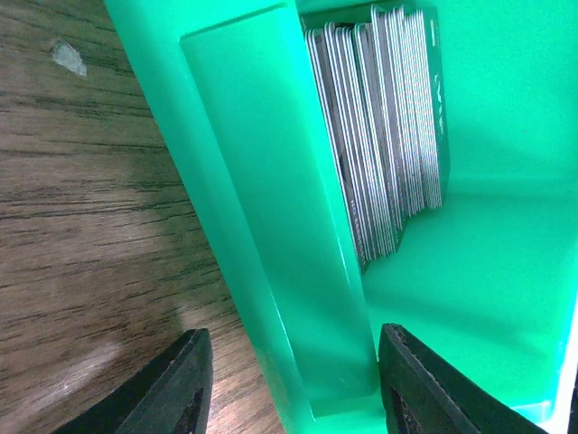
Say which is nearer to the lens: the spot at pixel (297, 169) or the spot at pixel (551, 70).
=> That's the spot at pixel (297, 169).
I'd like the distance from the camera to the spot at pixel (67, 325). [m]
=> Depth: 0.077 m.
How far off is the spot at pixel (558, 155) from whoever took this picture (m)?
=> That's 0.167 m.
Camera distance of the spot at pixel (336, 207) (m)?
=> Somewhere near 0.072 m.
